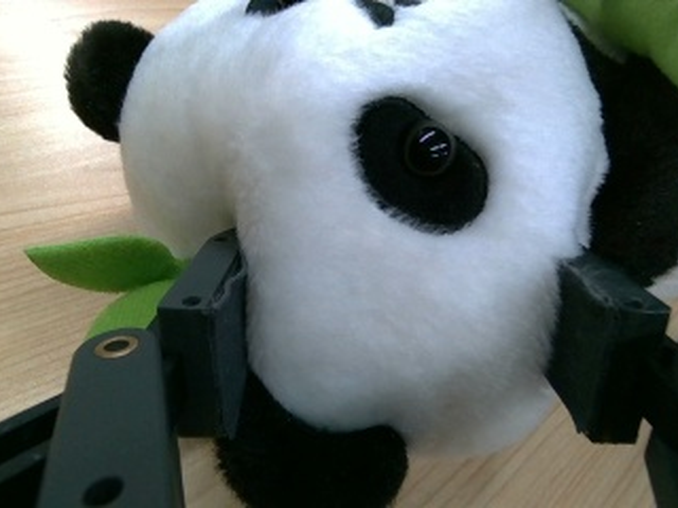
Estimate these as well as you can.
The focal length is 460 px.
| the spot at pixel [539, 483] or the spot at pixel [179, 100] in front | The spot at pixel [179, 100] |
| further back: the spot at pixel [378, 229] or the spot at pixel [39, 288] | The spot at pixel [39, 288] |
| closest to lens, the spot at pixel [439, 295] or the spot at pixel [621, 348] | The spot at pixel [621, 348] |
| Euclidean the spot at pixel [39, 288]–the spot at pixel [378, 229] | 11.4cm |
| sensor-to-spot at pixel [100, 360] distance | 6.6cm |
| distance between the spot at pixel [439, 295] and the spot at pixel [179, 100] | 7.3cm |
